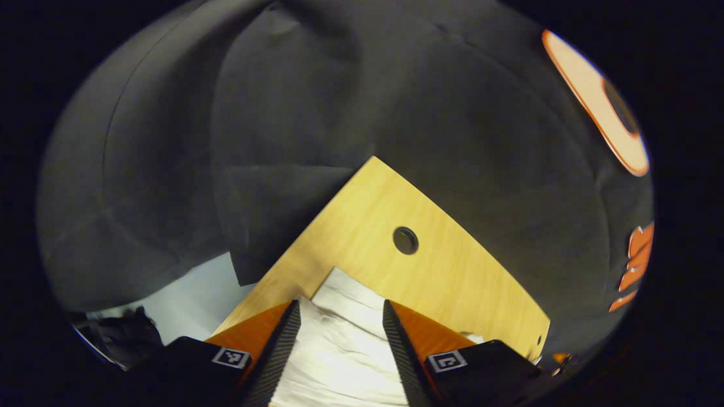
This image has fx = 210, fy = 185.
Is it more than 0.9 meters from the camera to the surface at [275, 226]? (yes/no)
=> no
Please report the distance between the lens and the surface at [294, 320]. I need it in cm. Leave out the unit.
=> 11.0
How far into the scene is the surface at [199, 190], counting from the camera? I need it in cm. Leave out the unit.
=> 31.3
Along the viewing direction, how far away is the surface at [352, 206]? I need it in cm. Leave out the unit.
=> 30.4
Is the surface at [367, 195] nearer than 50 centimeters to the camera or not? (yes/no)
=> yes
